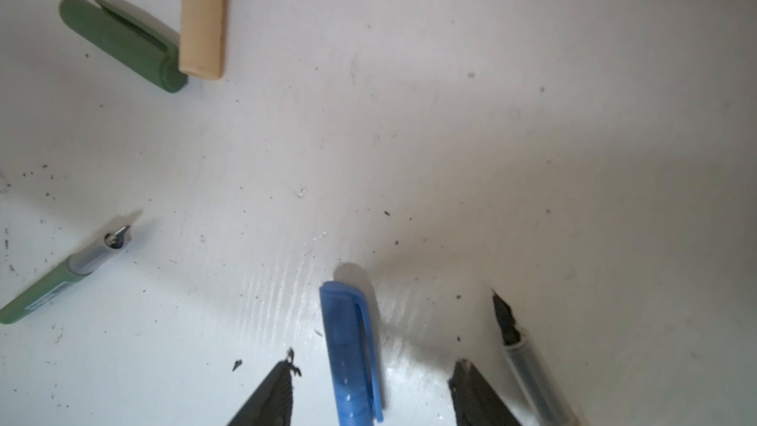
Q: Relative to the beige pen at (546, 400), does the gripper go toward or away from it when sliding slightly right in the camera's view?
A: toward
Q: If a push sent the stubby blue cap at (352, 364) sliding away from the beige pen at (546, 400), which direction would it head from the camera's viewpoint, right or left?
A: left
